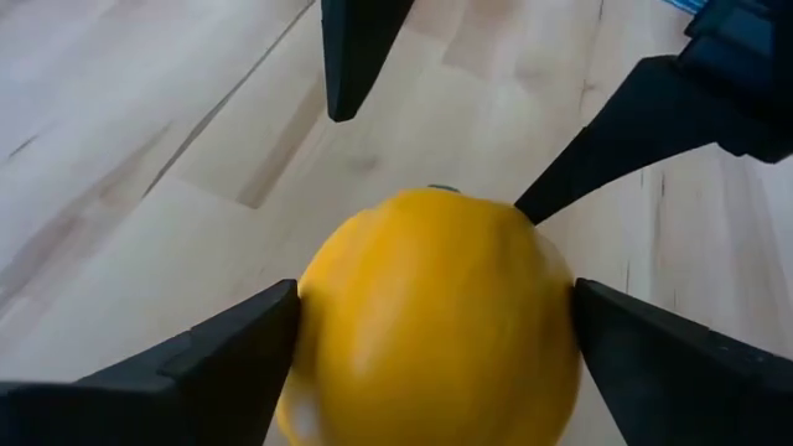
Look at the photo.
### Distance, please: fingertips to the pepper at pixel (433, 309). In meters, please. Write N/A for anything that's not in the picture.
0.026

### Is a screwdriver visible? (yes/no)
no

